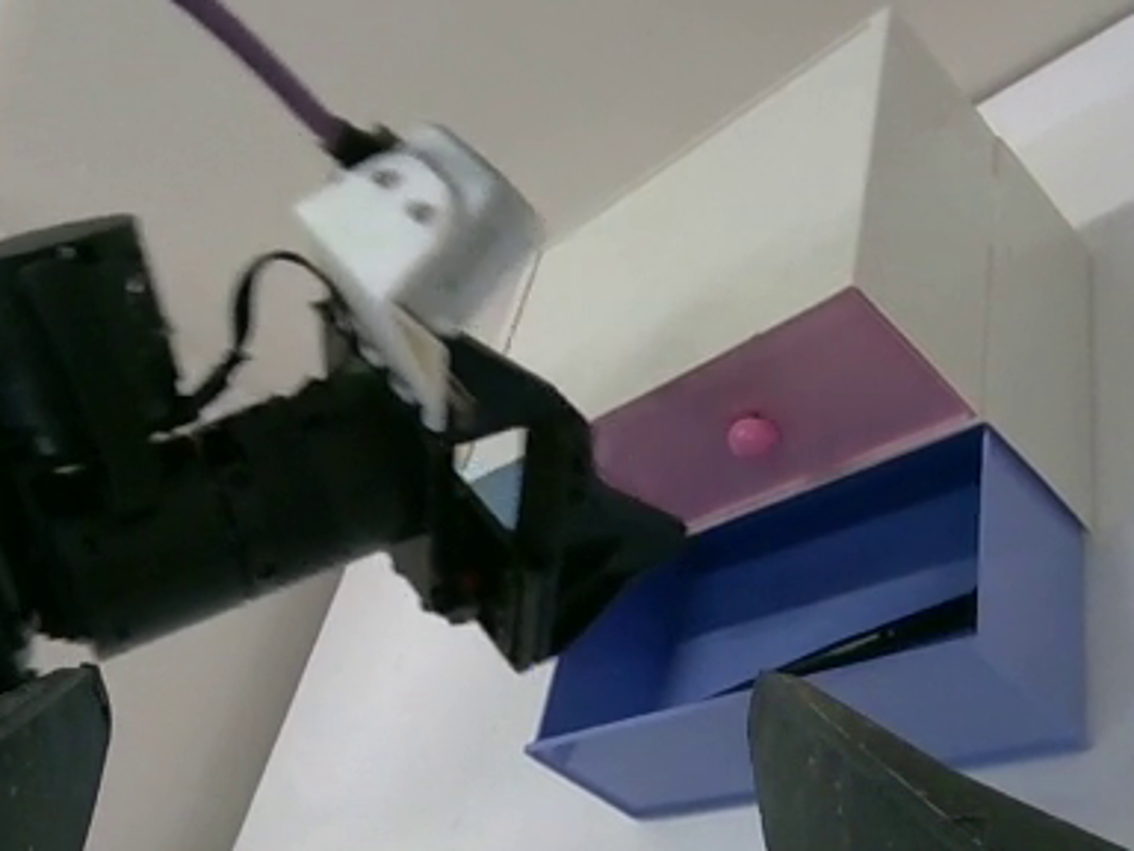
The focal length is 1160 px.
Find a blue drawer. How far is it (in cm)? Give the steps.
Location: (916, 583)
Edges: (560, 664), (1082, 578)
Span in pixels = sqrt((1082 - 560)**2 + (664 - 578)**2) = 529 px
True span ~ 23.0 cm
Distance from the camera = focal length * true span / span in pixels = 1160 * 23.0 / 529 = 50.4 cm
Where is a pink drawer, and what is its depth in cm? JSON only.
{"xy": [831, 397], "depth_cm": 42.9}
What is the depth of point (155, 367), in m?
0.304
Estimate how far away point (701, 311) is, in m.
0.455
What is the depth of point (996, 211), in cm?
47.2
